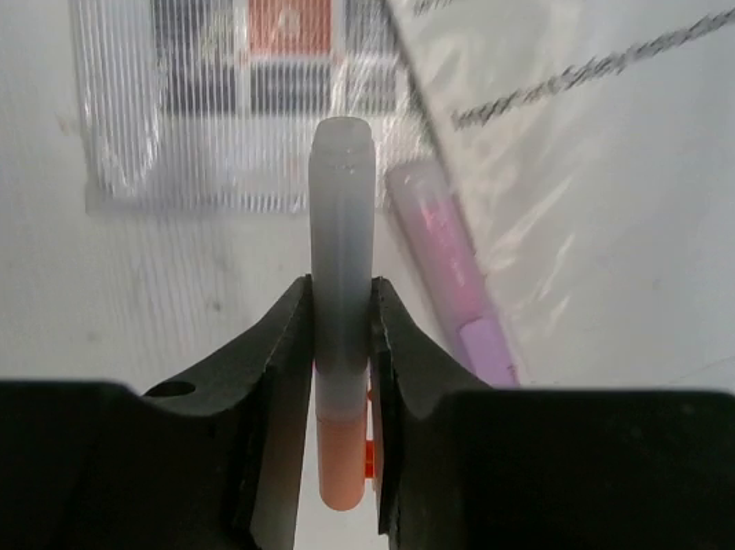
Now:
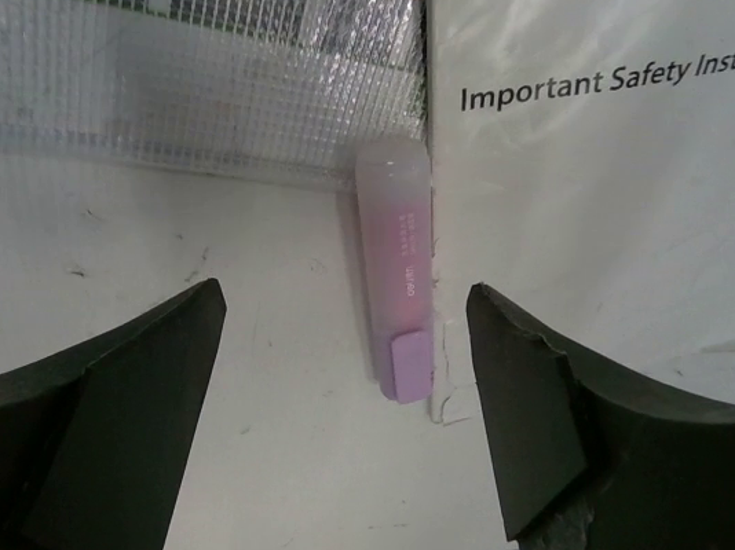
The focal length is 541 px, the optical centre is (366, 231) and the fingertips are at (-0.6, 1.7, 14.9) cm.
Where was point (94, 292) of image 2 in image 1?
[227, 319]
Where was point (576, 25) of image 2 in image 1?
[517, 53]
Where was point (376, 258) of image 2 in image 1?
[426, 258]
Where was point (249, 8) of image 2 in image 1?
[297, 99]
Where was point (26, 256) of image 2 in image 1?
[183, 296]
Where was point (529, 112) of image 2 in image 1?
[507, 120]
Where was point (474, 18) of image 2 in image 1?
[444, 66]
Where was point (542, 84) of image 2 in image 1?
[511, 97]
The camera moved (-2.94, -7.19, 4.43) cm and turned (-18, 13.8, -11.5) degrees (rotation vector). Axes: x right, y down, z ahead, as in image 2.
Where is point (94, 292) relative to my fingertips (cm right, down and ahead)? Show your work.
Same point in image 1: (227, 319)
Lens distortion: small
With the camera's turn undone = (227, 319) rotated by (18, -13.8, 11.5) degrees = (75, 101)
Shift in y = 101 - 292 = -191 px
Pixels from centre = 101 - 231 = -130 px
Depth = (focal length × move down - pixels from centre × move ahead) / shift = (541 × (-7.19) - (-130) × 4.43) / (-191) = (-3889.79 - (-575.9)) / (-191) = -3313.89 / (-191) = 17.4 cm
Right of the camera = (x - centre x) × depth / focal length = (94 - 366) × 17.4 / 541 = -8.7 cm
Down from the camera = (y - centre y) × depth / focal length = (292 - 231) × 17.4 / 541 = 2.0 cm
Offset = (right, down, depth) - fingertips = (-8.7, 2.0, 17.4) - (-0.6, 1.7, 14.9) = (-8.1, 0.3, 2.5) cm
Between the fingers? no
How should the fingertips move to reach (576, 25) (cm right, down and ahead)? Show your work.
Same point in image 1: (517, 53)
Lens distortion: small
With the camera's turn undone = (517, 53) rotated by (18, -13.8, 11.5) degrees = (450, -122)
Shift in y = -122 - 25 = -147 px
Pixels from centre = -122 - 231 = -353 px
Depth = (focal length × move down - pixels from centre × move ahead) / shift = (541 × (-7.19) - (-353) × 4.43) / (-147) = (-3889.79 - (-1563.79)) / (-147) = -2326 / (-147) = 15.8 cm
Right of the camera = (x - centre x) × depth / focal length = (576 - 366) × 15.8 / 541 = 6.1 cm
Down from the camera = (y - centre y) × depth / focal length = (25 - 231) × 15.8 / 541 = -6.0 cm
Offset = (right, down, depth) - fingertips = (6.1, -6.0, 15.8) - (-0.6, 1.7, 14.9) = (6.7, -7.7, 0.9) cm
Between the fingers? no
